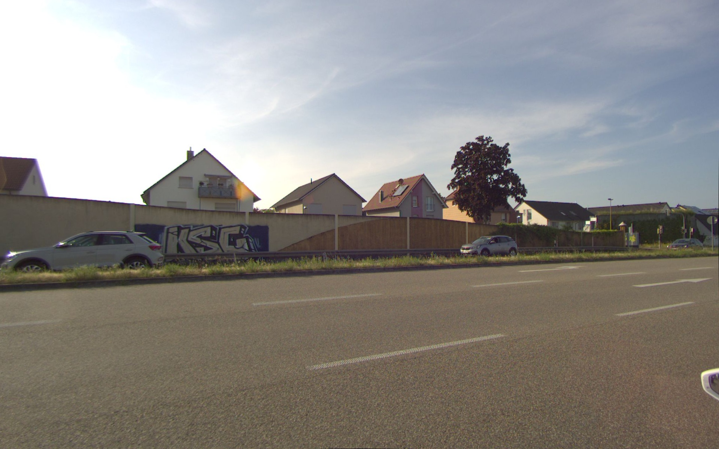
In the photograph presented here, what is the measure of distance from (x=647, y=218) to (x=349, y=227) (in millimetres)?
73222

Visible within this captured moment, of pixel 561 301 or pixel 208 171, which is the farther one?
pixel 208 171

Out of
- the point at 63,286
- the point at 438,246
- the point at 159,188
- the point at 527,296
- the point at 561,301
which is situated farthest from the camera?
the point at 159,188

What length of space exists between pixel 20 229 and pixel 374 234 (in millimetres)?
19662

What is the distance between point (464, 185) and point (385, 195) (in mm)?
19821

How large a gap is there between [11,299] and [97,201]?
1386 centimetres

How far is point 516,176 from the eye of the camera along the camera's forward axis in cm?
3717

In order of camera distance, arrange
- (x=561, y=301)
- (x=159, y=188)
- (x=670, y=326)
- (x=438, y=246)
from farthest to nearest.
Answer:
1. (x=159, y=188)
2. (x=438, y=246)
3. (x=561, y=301)
4. (x=670, y=326)

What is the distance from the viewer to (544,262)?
16.4 meters

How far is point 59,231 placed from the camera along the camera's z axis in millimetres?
18389

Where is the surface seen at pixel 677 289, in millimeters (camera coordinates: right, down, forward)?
(8102, 1522, 9461)

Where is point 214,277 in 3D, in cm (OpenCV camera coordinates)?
(-430, 141, 1074)

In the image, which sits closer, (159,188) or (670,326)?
(670,326)

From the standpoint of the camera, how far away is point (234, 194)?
135ft

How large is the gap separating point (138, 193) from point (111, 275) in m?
33.1

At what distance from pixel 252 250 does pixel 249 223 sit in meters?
2.31

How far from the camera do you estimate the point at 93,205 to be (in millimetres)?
19026

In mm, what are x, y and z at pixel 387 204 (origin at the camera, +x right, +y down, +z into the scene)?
(3656, -3236, 54334)

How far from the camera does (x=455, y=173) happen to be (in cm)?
4070

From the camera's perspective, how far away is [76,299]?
7.46 metres

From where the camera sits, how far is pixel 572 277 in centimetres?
1140

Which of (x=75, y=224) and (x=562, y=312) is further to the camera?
(x=75, y=224)

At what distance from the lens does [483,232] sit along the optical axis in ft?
106
